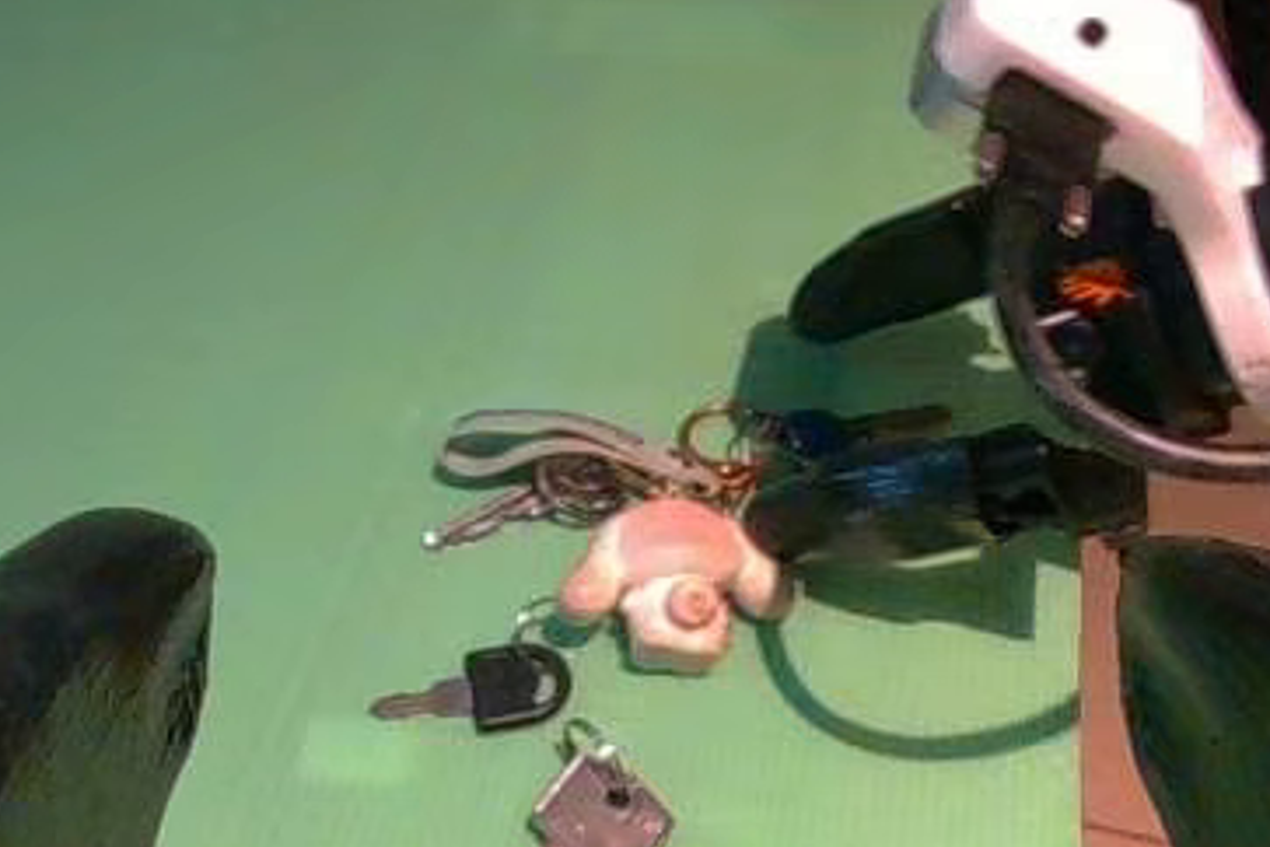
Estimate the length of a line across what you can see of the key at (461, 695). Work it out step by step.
Actual size: about 4.0 cm
Edges: (376, 715), (568, 672)
Apparent size = sqrt((568 - 376)^2 + (715 - 672)^2) = 197 px
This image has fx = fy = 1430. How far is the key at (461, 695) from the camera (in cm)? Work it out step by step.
Depth = focal length * actual size / apparent size = 1430 * 4.0 / 197 = 29.0 cm
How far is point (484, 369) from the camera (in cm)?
35.6
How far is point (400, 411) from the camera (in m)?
0.347
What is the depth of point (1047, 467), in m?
0.285
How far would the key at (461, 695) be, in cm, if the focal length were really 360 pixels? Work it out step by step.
Depth = focal length * actual size / apparent size = 360 * 4.0 / 197 = 7.3 cm
